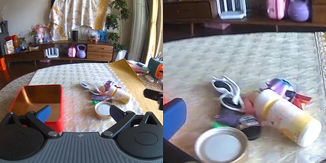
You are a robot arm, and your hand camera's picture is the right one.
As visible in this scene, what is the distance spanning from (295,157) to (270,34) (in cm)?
47.3

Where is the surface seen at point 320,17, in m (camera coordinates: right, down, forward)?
(0.566, -0.470, 1.615)

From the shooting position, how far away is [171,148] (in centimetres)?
6.9

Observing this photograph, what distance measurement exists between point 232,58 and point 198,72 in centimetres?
10.1

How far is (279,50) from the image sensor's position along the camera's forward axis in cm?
61.8

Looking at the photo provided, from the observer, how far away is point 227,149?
1.081 feet

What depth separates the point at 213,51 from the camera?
65.4cm

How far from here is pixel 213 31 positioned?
6.971 ft

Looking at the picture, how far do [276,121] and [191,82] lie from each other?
25.8 cm

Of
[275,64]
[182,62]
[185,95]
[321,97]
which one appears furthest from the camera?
[182,62]

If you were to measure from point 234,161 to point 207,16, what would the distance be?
1794mm

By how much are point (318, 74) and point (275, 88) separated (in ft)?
0.497

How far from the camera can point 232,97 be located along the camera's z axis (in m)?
0.450

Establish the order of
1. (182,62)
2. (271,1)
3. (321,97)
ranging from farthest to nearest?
(271,1), (182,62), (321,97)

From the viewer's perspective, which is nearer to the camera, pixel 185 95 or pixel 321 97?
pixel 321 97

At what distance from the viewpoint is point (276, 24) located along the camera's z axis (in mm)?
1762

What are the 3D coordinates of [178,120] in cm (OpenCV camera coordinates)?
(-3.5, 2.1, 11.9)

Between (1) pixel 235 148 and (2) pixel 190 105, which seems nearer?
(1) pixel 235 148

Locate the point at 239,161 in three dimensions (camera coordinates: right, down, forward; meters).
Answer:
(-0.009, 0.117, 0.327)

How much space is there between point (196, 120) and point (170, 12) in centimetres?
187.4

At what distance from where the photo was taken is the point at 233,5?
1.975 metres

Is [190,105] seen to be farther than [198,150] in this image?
Yes

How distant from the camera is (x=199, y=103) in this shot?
458mm
